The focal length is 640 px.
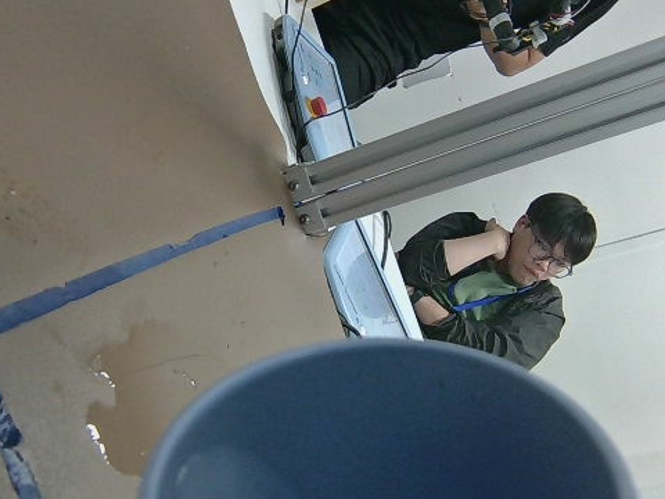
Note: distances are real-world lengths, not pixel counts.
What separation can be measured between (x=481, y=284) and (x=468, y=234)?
143 millimetres

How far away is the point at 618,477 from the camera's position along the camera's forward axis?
0.133 m

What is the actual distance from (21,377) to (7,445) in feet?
0.095

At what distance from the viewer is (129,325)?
0.342 metres

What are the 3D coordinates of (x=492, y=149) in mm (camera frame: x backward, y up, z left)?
(-535, 83, -132)

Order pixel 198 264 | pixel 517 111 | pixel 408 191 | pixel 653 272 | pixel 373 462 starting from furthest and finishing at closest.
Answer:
pixel 653 272, pixel 408 191, pixel 517 111, pixel 198 264, pixel 373 462

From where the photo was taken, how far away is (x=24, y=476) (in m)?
0.256

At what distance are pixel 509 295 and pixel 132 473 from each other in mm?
1601

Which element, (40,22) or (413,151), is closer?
(40,22)

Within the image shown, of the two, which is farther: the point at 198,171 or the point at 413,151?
the point at 413,151

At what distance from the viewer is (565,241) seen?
165.0cm

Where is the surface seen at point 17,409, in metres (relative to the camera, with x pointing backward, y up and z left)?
(-0.262, -0.067, 0.131)

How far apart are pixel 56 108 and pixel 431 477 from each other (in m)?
0.281

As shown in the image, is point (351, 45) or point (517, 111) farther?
point (351, 45)

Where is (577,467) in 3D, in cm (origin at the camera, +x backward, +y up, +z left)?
(-14.0, -4.7, -5.3)

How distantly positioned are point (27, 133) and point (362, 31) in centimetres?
129.0

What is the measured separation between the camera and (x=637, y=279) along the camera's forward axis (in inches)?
92.92

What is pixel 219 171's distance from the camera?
1.610ft

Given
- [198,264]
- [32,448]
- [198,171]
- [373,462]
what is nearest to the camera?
[373,462]

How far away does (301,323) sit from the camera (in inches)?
21.59

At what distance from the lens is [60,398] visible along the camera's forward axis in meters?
0.285

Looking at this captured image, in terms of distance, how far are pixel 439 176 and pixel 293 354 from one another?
16.32 inches

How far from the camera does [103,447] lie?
30.0cm
